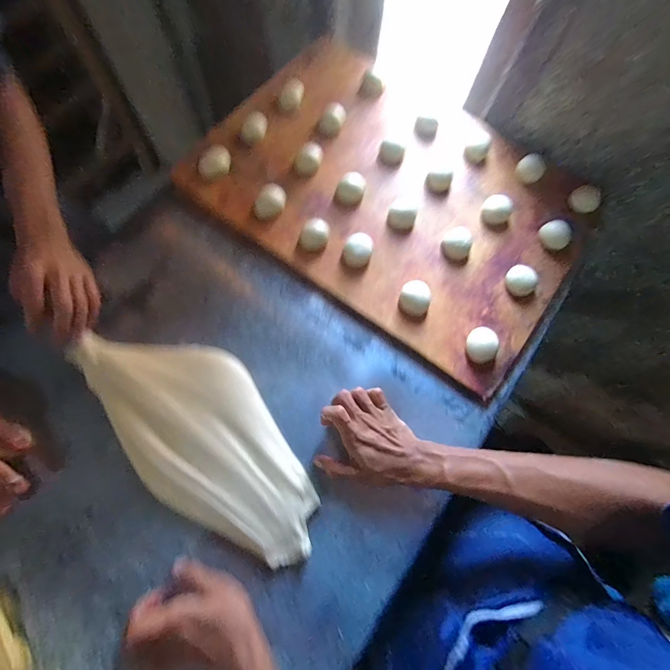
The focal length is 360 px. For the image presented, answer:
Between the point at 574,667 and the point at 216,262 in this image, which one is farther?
the point at 216,262

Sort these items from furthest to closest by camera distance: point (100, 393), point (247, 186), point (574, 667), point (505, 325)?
1. point (247, 186)
2. point (505, 325)
3. point (100, 393)
4. point (574, 667)

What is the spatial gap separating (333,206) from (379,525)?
1.537 feet

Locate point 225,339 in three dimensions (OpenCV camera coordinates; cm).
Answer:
(-15.8, 0.6, 52.0)

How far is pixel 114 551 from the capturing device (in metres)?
0.438

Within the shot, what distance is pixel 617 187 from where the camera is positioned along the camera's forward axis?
65.2 centimetres

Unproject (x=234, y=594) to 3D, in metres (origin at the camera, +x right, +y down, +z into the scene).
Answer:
(-0.111, 0.286, 0.396)

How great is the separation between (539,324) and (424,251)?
20.6 cm

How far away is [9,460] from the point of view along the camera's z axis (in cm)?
43.9

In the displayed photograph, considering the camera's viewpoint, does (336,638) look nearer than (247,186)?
Yes

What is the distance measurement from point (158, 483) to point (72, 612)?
0.518 feet

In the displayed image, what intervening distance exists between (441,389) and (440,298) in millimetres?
135

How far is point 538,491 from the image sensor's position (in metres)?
0.366

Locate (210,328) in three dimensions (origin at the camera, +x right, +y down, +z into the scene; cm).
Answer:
(-18.1, -0.9, 52.6)

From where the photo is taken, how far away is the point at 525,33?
0.544 meters

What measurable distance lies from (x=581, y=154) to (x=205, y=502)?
788mm

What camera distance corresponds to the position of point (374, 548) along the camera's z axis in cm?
44.7

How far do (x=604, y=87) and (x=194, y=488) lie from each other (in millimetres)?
803

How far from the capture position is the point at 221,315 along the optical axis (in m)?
0.533

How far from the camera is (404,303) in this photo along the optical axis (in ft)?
1.724

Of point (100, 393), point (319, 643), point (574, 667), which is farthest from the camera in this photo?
point (100, 393)

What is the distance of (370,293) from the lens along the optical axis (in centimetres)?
53.6

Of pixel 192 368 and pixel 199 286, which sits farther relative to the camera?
pixel 199 286
